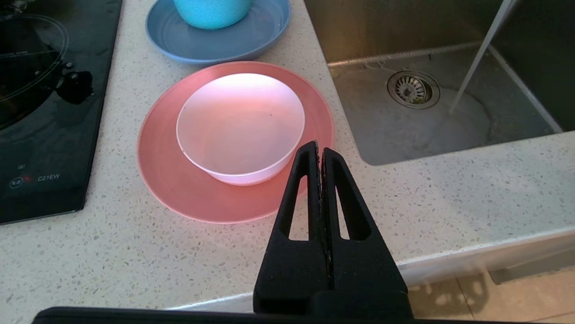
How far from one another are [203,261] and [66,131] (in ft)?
0.773

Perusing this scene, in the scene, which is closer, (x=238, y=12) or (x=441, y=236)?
(x=441, y=236)

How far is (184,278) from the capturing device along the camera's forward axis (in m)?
0.269

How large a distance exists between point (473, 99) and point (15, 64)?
2.706 feet

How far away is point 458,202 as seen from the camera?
0.296 m

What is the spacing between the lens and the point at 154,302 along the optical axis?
0.260 meters

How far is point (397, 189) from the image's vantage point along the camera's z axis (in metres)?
0.304

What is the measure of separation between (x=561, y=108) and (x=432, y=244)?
1.793 feet

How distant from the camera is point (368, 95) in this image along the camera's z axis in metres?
0.667

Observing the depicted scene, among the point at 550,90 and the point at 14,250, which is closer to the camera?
the point at 14,250

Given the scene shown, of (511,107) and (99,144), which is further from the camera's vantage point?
(511,107)

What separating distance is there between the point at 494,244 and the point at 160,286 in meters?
0.313

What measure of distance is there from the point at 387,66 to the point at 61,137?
0.661 m

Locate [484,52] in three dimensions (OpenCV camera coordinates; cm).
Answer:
(48.0, -28.6, 71.4)

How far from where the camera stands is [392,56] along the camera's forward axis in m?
0.715

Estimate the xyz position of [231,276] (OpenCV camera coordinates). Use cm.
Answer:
(-5.3, 9.8, 26.8)

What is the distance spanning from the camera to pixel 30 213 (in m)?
0.297

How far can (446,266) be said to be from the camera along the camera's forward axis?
12.13 inches

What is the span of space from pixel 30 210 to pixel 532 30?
35.72 inches

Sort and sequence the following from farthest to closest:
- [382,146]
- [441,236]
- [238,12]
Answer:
1. [382,146]
2. [238,12]
3. [441,236]

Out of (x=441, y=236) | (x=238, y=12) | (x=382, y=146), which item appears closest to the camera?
(x=441, y=236)

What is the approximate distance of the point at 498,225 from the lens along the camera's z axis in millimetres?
285

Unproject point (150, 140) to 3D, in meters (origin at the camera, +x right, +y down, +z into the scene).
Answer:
(-0.145, -0.030, 0.306)
